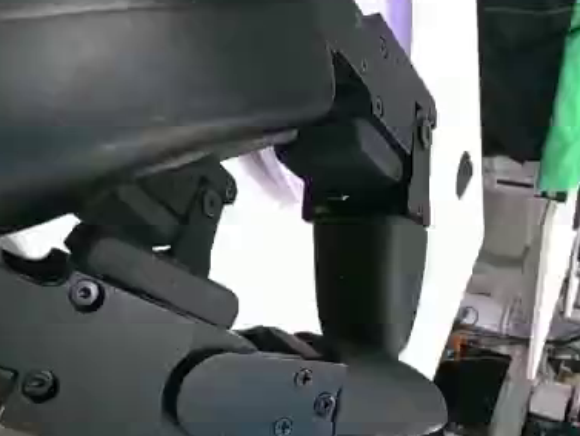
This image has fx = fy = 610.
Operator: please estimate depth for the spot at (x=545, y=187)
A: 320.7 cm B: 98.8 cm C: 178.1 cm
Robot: B: 98.8 cm
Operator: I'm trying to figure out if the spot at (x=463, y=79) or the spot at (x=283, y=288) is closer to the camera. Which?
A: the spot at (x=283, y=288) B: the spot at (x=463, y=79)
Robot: A: the spot at (x=283, y=288)
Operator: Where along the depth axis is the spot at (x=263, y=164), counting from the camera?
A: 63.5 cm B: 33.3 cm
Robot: B: 33.3 cm
